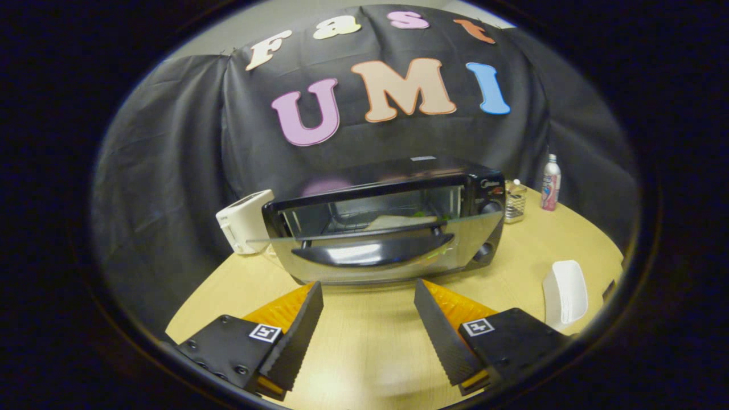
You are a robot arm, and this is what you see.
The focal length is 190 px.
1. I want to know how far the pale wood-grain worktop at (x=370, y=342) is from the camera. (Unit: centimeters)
Somewhere near 18.3 cm.
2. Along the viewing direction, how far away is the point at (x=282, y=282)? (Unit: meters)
Roughly 0.326 m.
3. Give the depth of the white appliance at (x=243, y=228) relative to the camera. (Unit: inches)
I'd say 17.2 in.
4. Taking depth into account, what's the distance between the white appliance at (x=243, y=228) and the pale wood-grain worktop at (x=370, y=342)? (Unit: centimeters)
I'd say 45.8 cm.
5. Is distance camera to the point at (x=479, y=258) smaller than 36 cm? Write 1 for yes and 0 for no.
1
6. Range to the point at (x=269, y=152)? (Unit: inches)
Maybe 26.3 in.
